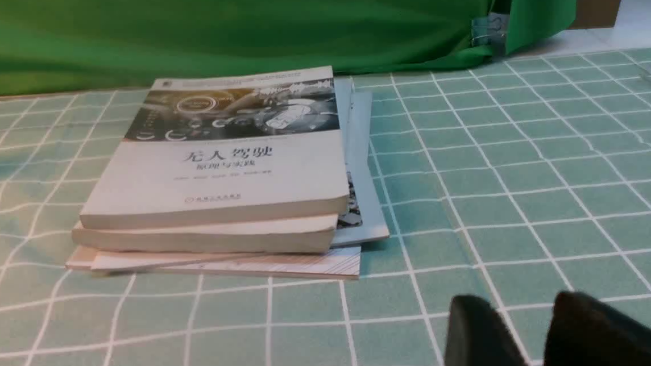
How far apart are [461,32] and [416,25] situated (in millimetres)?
50

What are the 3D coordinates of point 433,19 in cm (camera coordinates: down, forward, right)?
(-17.3, 55.1, 11.4)

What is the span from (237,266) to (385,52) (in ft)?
1.095

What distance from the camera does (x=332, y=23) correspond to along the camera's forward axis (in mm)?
559

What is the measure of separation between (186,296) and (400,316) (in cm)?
13.3

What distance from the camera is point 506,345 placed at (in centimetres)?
8.8

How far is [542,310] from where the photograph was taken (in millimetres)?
290

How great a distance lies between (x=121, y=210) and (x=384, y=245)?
17.5 cm

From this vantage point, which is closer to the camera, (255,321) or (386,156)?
(255,321)

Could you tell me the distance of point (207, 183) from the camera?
352mm

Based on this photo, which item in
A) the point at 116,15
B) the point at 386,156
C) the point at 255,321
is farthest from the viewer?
the point at 116,15

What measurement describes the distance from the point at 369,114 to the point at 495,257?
212 millimetres

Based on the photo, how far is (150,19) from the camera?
572mm

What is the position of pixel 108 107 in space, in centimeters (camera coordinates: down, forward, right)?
(-8.4, 57.7, -23.9)

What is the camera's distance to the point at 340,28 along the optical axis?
56.2 cm

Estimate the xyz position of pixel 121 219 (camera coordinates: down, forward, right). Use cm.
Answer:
(2.3, 33.5, -13.2)

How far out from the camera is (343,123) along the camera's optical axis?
1.442 feet

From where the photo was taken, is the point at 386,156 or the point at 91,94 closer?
the point at 386,156

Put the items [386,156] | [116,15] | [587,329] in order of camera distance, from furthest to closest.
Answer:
[116,15] → [386,156] → [587,329]

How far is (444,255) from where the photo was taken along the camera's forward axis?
1.099 feet

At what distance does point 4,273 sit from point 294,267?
200 millimetres

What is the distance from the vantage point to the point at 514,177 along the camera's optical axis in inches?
15.82

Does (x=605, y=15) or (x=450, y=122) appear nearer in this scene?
(x=450, y=122)
